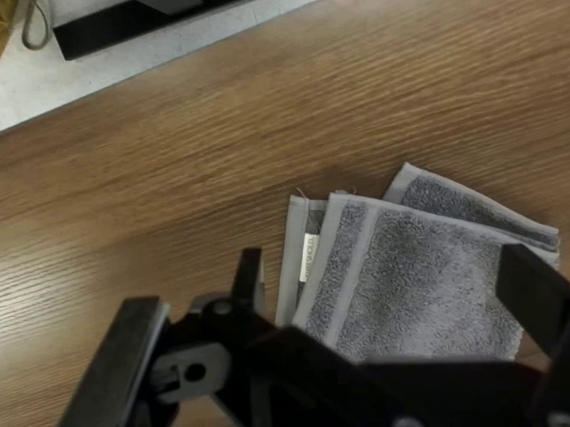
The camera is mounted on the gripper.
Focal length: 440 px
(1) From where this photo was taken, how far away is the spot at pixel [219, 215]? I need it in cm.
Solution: It's about 36.1 cm away.
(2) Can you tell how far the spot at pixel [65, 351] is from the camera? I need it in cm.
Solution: About 41.4 cm from the camera.
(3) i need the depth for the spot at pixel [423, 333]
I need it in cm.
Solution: The spot at pixel [423, 333] sits about 36.0 cm away.
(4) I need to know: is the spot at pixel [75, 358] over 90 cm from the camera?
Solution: no
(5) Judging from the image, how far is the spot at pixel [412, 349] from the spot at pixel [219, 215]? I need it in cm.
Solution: It's about 19.8 cm.
